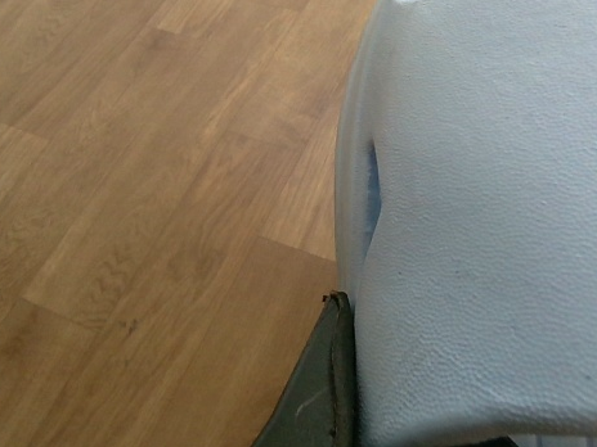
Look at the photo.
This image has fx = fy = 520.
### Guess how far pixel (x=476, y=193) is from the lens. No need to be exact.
0.07 meters

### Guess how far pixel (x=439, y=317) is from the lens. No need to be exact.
0.06 meters

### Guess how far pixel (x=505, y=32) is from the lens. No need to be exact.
0.07 meters

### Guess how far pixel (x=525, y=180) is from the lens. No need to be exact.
0.06 meters

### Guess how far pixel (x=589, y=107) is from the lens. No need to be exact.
0.06 meters

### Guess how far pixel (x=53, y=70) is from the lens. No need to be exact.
0.73 meters

